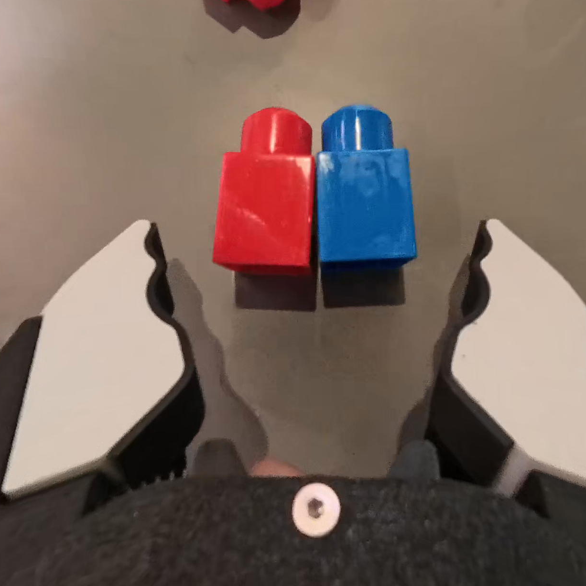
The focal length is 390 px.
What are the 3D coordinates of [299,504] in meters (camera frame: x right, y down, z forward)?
(0.001, 0.027, 0.055)

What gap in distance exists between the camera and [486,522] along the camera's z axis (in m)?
0.050

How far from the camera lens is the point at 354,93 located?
0.155 m

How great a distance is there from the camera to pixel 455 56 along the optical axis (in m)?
0.151

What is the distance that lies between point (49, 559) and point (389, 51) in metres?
0.185

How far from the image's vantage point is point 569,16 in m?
0.147

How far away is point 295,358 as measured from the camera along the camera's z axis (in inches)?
6.05

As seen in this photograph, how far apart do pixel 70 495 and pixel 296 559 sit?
0.110 ft

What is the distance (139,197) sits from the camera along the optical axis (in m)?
0.162

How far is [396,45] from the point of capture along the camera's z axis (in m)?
0.154

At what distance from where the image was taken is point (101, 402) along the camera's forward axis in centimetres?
7.2

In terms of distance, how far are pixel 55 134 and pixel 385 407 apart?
178 mm

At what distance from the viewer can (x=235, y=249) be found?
0.126m

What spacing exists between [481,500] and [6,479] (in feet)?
0.219

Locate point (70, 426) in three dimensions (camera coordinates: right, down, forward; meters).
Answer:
(-0.036, 0.021, 0.069)

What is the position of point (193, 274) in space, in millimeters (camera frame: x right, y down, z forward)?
(-39, -9, 159)

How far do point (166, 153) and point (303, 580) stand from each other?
15.6cm
